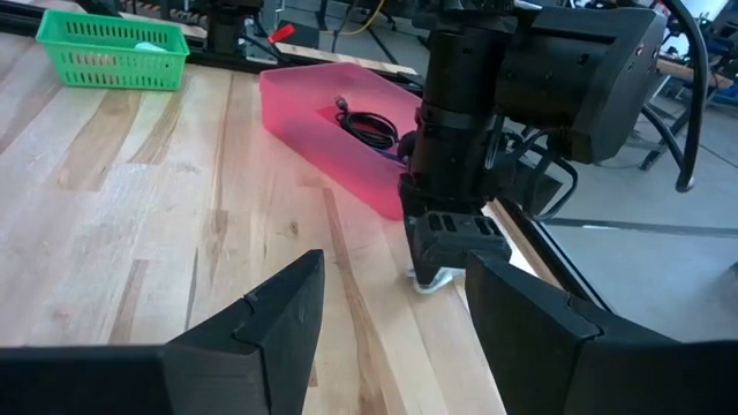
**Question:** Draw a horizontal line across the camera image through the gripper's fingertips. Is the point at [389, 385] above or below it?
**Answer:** The point at [389, 385] appears below the gripper's fingertips in the camera image.

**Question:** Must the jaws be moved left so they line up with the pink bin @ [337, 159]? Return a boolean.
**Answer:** True

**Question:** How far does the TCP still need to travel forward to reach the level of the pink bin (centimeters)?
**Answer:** Roughly 30.6 centimetres ahead of the tips.

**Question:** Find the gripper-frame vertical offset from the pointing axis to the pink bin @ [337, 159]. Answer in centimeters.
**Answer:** Move 4.4 centimetres down.

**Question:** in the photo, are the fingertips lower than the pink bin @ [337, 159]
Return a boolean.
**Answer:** True.

